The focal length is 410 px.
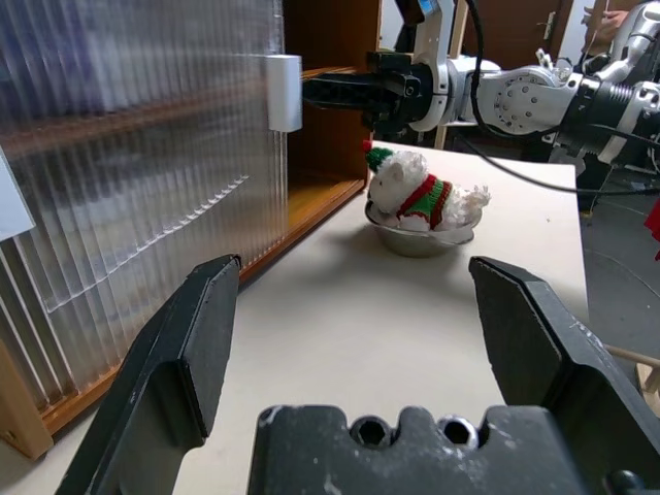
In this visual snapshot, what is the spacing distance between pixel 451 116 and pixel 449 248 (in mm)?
131

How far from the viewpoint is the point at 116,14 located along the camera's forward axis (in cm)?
21.5

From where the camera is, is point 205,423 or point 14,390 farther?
point 14,390

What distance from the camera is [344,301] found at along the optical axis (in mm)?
345

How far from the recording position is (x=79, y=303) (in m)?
0.232

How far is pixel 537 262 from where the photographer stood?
415 mm

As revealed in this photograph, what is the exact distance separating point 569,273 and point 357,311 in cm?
22.5

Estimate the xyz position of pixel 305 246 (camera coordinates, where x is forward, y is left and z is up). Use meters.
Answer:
(0.431, 0.026, 0.004)

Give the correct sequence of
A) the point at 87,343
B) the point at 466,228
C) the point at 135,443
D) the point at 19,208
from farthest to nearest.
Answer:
the point at 466,228
the point at 87,343
the point at 19,208
the point at 135,443

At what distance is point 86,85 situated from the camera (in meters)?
0.208

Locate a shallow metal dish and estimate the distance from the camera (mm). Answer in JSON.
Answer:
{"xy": [417, 239], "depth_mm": 395}

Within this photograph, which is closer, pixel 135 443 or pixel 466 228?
pixel 135 443

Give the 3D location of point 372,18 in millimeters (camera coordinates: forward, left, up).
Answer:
(473, -50, 275)

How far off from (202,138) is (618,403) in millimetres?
283

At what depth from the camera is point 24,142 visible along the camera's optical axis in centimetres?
18.8

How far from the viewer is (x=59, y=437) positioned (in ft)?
0.756

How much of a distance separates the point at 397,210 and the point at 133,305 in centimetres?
26.9

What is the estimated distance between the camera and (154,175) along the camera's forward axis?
0.847 ft
